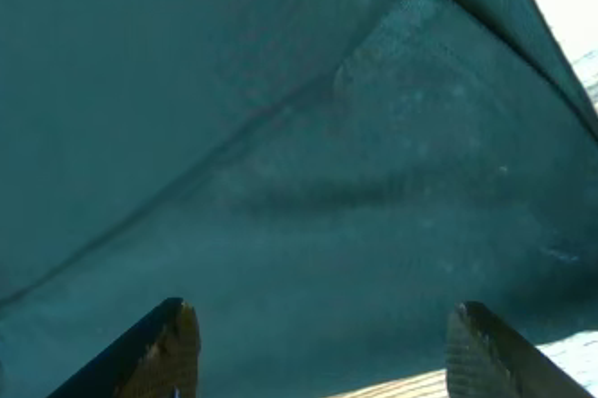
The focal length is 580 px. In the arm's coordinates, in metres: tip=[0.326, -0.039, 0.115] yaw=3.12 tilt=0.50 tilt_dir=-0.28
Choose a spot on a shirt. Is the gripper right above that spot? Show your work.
Shirt: at (216, 83)
Spot straight below the gripper: (493, 124)
Offset right in the picture ≈ -0.121 m
Offset up in the picture ≈ -0.001 m
Picture right, in the arm's axes = (cos(yaw), sin(yaw)) = (cos(3.12), sin(3.12)) = (-1.000, 0.022)
Picture up, in the arm's axes = (-sin(yaw), cos(yaw)) = (-0.022, -1.000)
Move = offset right × picture right + offset up × picture up = -0.121 × (-1.000, 0.022) + (-0.001) × (-0.022, -1.000) = (0.121, -0.002) m
New position = tip + move = (0.326, -0.039) + (0.121, -0.002) = (0.447, -0.041) m
Distance to move = √(0.121² + (-0.002)²) = 0.121 m
Lined up (within 0.02 m)? 0.121 ≥ 0.02, so no
